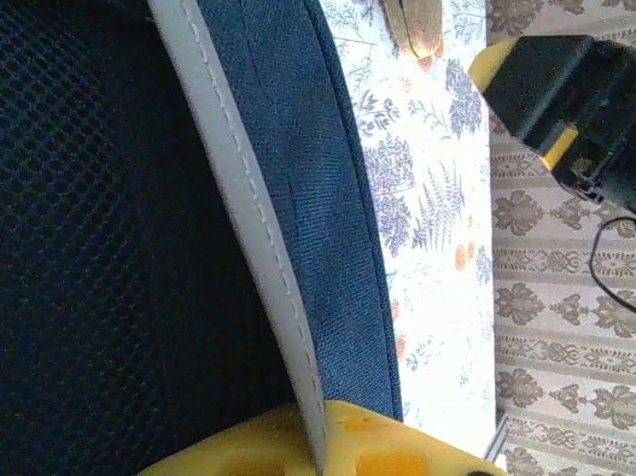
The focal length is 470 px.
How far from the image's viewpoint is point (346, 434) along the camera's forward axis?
75 millimetres

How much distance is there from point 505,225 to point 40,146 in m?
0.718

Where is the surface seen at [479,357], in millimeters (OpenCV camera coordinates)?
(220, 163, 637)

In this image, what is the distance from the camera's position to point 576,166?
26.8cm

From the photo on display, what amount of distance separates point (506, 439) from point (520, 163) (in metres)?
0.447

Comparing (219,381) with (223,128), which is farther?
(219,381)

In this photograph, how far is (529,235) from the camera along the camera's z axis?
0.696 metres

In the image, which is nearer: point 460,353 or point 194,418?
point 194,418

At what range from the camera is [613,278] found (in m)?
0.643

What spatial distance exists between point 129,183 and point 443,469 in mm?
69

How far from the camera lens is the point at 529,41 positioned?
25.8cm

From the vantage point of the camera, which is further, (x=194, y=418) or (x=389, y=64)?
(x=389, y=64)

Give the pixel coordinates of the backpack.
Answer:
(337, 165)

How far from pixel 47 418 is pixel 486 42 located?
29.30 inches

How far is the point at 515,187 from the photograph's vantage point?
0.695 meters

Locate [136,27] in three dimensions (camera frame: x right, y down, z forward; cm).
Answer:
(-3.5, -4.1, 9.2)

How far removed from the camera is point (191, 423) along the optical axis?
0.082m

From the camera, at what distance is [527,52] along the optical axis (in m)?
0.258
